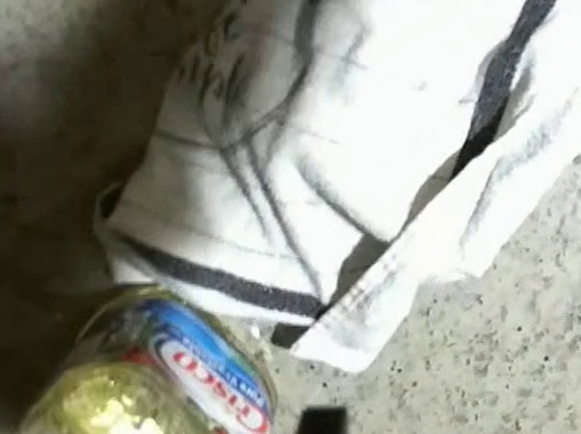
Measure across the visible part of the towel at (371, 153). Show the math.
Physical size ≈ 16.7 cm
Endpoints: (211, 26), (496, 252)
Apparent size = sqrt((496 - 211)^2 + (252 - 26)^2) = 364 px
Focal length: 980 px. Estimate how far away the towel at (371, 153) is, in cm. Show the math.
Distance from the camera = focal length * physical size / apparent size = 980 * 16.7 / 364 = 45.0 cm
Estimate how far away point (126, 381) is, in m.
0.374
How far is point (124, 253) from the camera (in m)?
0.456
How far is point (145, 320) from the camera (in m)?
0.432
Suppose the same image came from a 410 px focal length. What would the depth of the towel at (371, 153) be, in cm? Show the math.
Distance from the camera = focal length * physical size / apparent size = 410 * 16.7 / 364 = 18.8 cm
